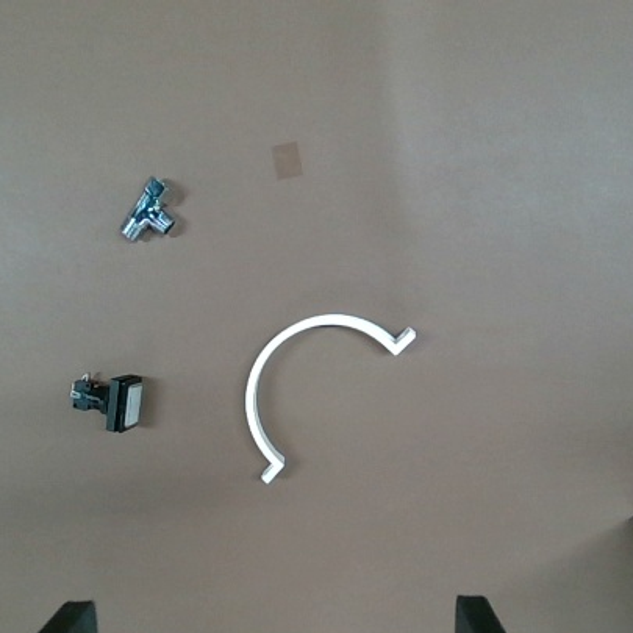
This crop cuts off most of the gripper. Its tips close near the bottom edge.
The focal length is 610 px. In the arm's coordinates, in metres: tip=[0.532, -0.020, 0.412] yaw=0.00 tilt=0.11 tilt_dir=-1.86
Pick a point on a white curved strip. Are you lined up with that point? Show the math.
White curved strip: pixel (394, 343)
Spot straight below the gripper: (320, 362)
Offset right in the image ≈ 0.068 m
Offset up in the image ≈ 0.020 m
Image right, in the arm's axes = (cos(yaw), sin(yaw)) = (cos(0.00), sin(0.00)) = (1.000, 0.000)
Image up, in the arm's axes = (-sin(yaw), cos(yaw)) = (0.000, 1.000)
Move = offset right * image right + offset up * image up = 0.068 * (1.000, 0.000) + 0.020 * (0.000, 1.000) = (0.068, 0.020) m
Target = tip + move = (0.532, -0.020) + (0.068, 0.020) = (0.600, 0.000) m
Length of the move = sqrt(0.068^2 + 0.020^2) = 0.071 m
Lined up (within 0.02 m)? 0.071 >= 0.02, so no
